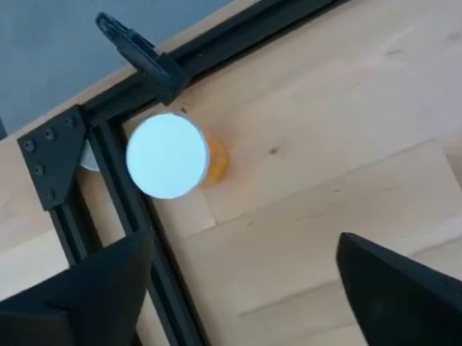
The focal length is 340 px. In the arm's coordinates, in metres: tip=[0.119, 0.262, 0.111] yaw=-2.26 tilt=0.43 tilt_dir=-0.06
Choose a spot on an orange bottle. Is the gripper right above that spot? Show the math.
Orange bottle: at (169, 155)
Where the gripper would land: (279, 216)
Offset right in the picture ≈ -0.052 m
Offset up in the picture ≈ 0.038 m
Picture right, in the arm's axes = (cos(yaw), sin(yaw)) = (cos(-2.26), sin(-2.26)) = (-0.636, -0.772)
Picture up, in the arm's axes = (-sin(yaw), cos(yaw)) = (0.772, -0.636)
Move = offset right * picture right + offset up * picture up = -0.052 * (-0.636, -0.772) + 0.038 * (0.772, -0.636) = (0.062, 0.016) m
New position = tip + move = (0.119, 0.262) + (0.062, 0.016) = (0.181, 0.278) m
Length of the move = sqrt(0.062^2 + 0.016^2) = 0.064 m
Lined up (within 0.02 m)? 0.064 >= 0.02, so no
